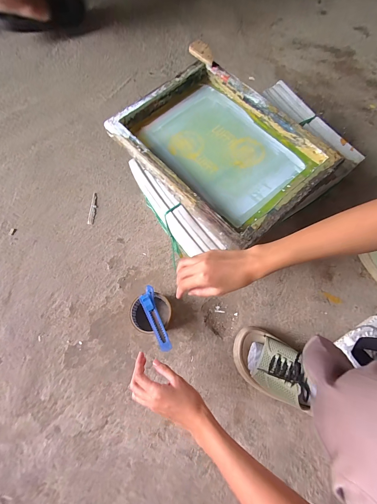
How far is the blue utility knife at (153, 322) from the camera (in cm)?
50.6
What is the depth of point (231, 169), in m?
0.500
